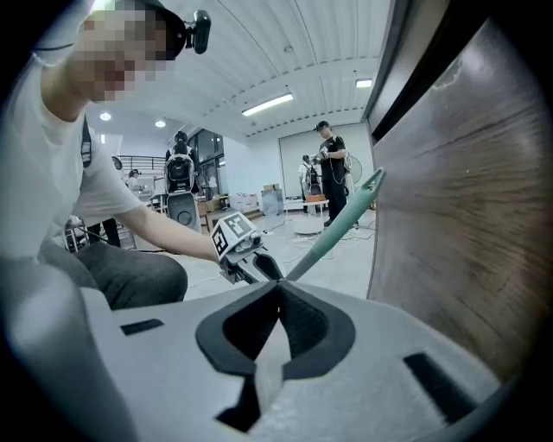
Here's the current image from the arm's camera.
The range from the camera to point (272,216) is 3982mm.
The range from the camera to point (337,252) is 1143mm.
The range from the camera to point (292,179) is 4437mm.
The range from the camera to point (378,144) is 218mm.
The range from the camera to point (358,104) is 2689mm.
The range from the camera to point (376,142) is 236mm.
